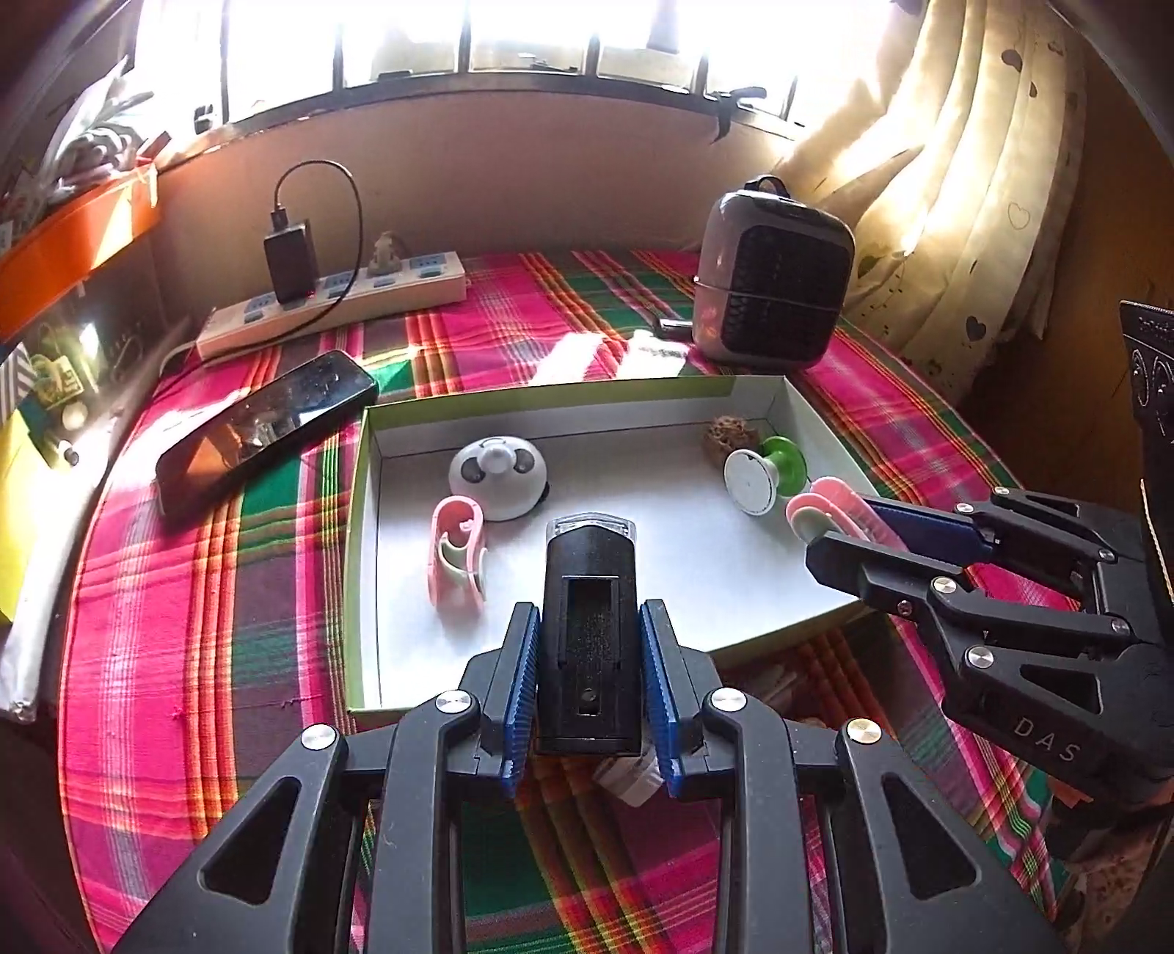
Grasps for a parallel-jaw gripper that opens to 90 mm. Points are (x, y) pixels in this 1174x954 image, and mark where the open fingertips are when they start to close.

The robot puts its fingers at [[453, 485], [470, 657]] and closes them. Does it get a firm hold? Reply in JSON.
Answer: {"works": false, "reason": "blocked"}

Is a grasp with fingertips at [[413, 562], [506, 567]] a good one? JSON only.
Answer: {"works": true}

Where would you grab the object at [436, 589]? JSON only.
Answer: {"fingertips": [[409, 564], [511, 560]]}

